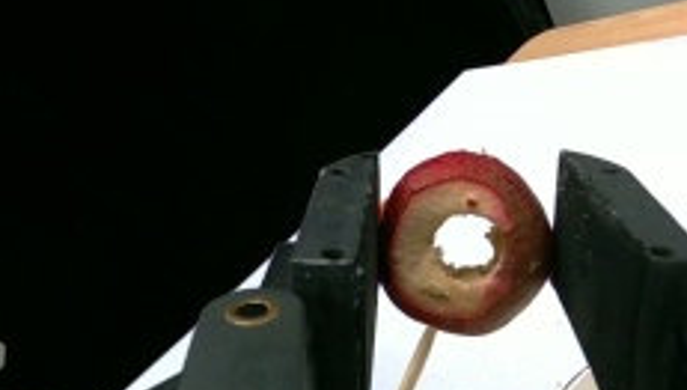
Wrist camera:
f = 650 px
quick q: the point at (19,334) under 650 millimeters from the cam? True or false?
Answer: false
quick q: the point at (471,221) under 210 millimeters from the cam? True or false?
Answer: true
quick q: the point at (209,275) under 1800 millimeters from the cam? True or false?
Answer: true
